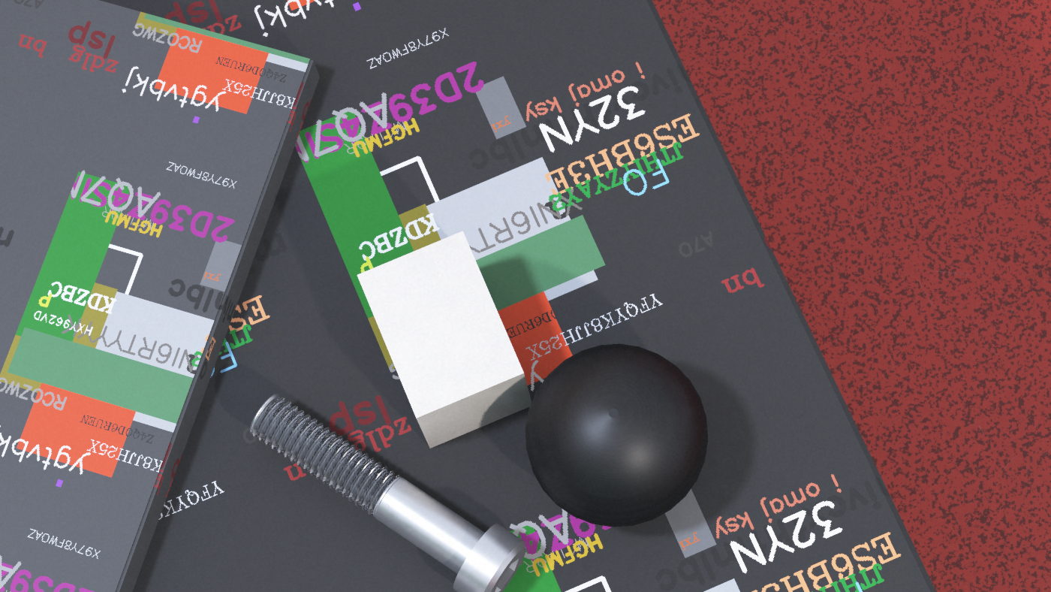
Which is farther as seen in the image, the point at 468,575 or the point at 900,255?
the point at 900,255

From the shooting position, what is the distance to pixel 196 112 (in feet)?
2.708

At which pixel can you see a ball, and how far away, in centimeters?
[616, 435], 74.3 centimeters

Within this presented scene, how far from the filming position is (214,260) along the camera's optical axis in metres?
0.810

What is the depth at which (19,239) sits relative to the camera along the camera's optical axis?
0.817 meters

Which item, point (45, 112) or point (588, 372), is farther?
point (45, 112)

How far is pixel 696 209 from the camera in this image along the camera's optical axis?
2.691 feet

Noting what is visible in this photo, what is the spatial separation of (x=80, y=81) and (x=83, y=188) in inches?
1.51

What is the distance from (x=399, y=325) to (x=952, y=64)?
0.873m

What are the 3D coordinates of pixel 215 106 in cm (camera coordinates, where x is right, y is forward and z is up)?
(-10.3, 82.6, 6.3)

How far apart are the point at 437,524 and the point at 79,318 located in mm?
138

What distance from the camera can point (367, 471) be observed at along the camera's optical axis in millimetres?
784

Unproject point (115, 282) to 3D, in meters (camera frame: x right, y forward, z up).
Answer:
(-0.134, 0.810, 0.005)

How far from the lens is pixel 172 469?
0.801m

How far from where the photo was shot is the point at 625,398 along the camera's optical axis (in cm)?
74.6

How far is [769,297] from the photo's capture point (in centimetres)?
81.0

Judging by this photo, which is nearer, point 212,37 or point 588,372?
point 588,372

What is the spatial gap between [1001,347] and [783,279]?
2.419 feet
